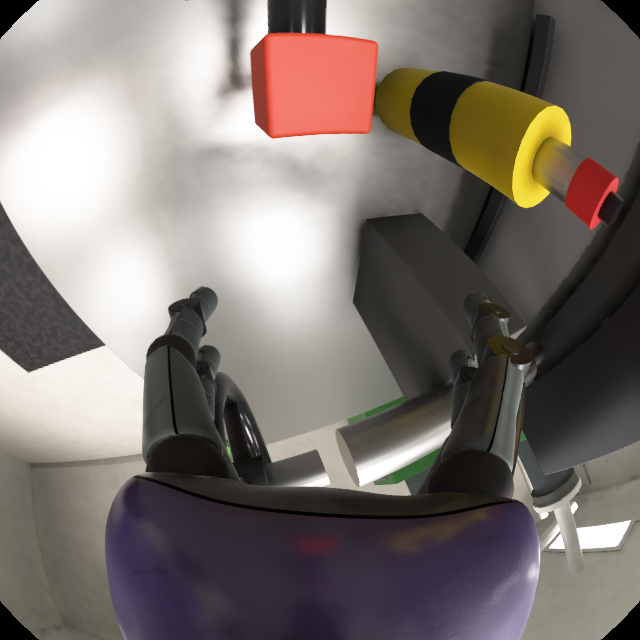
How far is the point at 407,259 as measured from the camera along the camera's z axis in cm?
21.9

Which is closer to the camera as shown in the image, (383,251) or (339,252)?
(383,251)

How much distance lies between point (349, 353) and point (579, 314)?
1.320 feet

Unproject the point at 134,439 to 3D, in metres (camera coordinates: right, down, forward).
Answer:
(-2.496, 1.608, 2.560)

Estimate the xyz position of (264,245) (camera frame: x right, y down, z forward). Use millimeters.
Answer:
(-55, -74, 245)

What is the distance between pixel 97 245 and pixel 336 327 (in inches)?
13.59

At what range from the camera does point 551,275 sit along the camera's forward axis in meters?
0.222

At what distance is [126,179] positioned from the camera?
0.456 feet

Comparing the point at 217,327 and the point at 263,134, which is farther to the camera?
the point at 217,327

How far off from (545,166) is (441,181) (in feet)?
0.623

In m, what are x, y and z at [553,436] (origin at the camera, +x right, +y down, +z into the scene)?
(0.309, 0.154, 0.214)

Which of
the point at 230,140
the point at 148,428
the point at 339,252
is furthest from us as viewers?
the point at 339,252

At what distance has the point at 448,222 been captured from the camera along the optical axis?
30.4 cm

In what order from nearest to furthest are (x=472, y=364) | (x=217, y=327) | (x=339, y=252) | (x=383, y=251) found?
(x=472, y=364) < (x=383, y=251) < (x=339, y=252) < (x=217, y=327)

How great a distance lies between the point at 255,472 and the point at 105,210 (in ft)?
0.785

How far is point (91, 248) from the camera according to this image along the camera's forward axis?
6.42 inches

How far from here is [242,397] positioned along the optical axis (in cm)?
22.0

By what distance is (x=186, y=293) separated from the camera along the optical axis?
0.827ft

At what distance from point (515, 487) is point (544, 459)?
4685mm

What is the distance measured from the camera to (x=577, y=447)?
0.568 ft

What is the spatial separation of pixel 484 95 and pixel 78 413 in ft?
10.646

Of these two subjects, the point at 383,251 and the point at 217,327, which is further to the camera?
the point at 217,327

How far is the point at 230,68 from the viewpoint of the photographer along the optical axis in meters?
0.108
